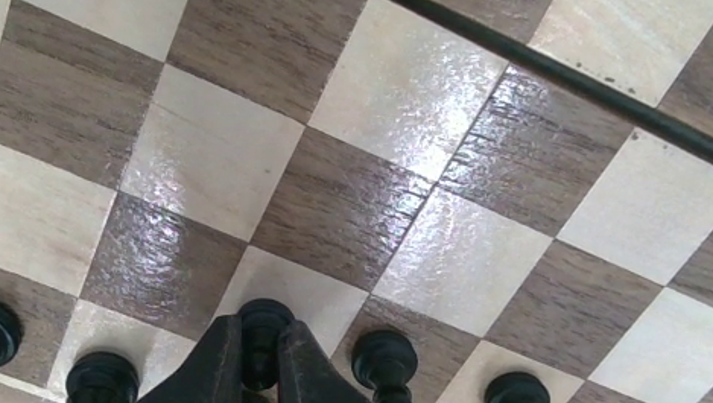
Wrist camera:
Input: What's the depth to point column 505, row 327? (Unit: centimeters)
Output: 16 cm
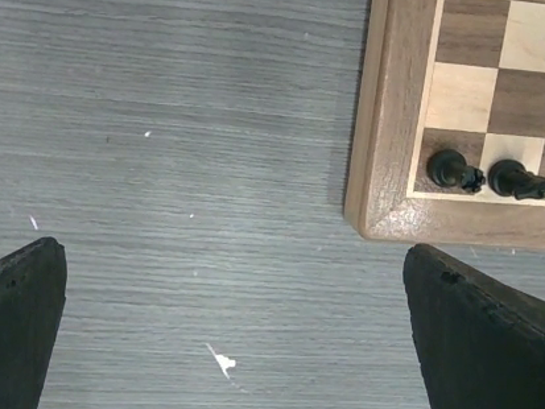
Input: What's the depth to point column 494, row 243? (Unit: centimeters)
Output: 28 cm
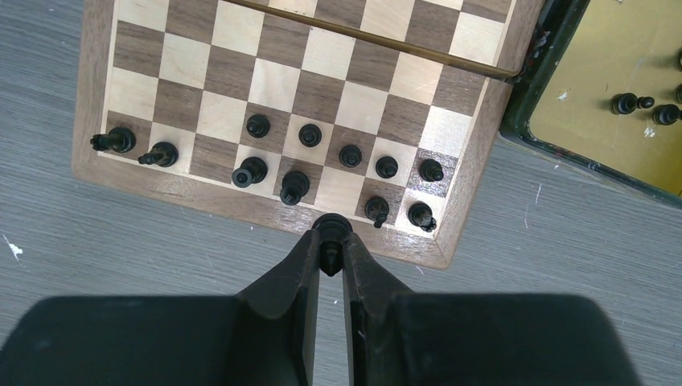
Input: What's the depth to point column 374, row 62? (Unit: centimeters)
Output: 23 cm
